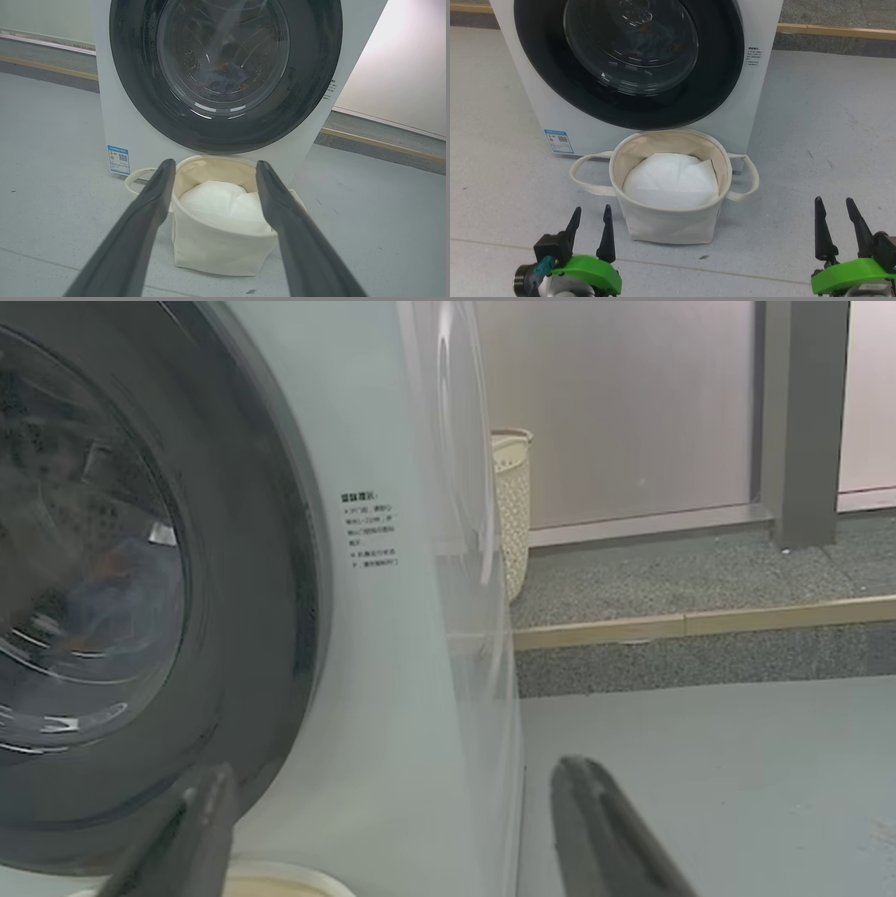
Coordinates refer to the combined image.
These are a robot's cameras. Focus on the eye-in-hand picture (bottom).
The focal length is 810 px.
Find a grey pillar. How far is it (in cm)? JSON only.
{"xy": [798, 315], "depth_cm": 110.6}
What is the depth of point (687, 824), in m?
0.894
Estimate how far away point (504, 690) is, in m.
0.826
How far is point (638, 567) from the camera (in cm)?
129.6
